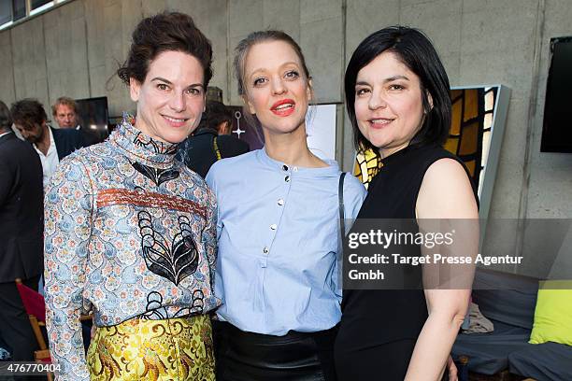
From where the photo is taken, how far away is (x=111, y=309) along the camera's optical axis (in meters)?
1.08

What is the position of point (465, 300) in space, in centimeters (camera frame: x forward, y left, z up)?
(100, -41, -25)

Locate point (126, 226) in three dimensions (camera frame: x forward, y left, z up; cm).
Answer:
(110, 40, -9)

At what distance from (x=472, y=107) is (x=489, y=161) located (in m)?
0.43

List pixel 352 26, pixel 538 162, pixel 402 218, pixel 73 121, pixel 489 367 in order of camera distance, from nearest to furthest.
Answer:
pixel 402 218
pixel 489 367
pixel 538 162
pixel 352 26
pixel 73 121

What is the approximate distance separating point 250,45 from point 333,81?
133 inches

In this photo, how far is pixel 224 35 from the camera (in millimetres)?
5730

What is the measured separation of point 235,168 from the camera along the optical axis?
4.71 feet

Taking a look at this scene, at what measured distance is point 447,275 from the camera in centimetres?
98

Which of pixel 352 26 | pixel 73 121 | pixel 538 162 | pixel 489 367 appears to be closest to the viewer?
pixel 489 367

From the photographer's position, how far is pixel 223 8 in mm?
5688

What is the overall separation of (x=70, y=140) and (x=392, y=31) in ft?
12.4

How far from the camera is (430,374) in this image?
974mm

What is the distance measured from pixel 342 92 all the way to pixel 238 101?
1.68 metres

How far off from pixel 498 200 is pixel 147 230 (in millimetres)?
3155

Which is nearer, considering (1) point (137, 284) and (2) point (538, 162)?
(1) point (137, 284)

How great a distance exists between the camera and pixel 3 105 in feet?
8.98

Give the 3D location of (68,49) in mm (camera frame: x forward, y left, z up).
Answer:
(8938, 4427, 2884)

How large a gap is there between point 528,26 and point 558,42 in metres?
0.45

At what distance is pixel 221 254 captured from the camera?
4.39ft

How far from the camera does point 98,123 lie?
784 cm

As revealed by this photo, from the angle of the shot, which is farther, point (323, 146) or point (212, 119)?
point (323, 146)

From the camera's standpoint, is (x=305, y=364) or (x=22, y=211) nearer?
(x=305, y=364)
